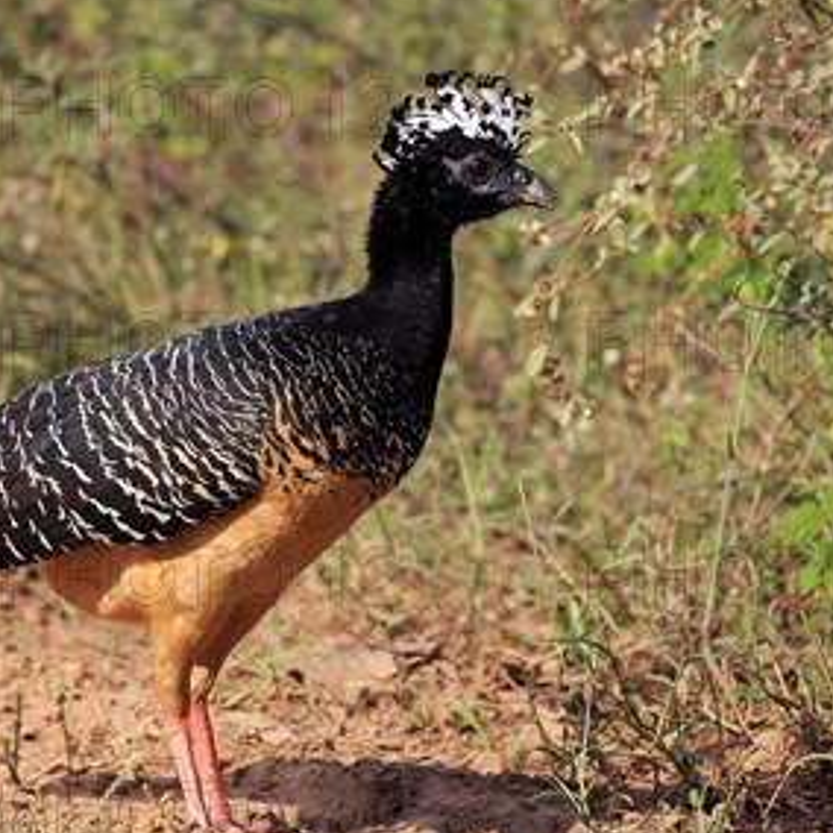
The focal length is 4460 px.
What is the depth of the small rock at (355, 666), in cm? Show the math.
Endpoints: (299, 669), (399, 666)
Physical size ≈ 31.8 cm
Size in pixels = √((399 − 299)² + (669 − 666)²) = 100 px
Depth = focal length × physical size / size in pixels = 4460 × 31.8 / 100 = 1418.3 cm
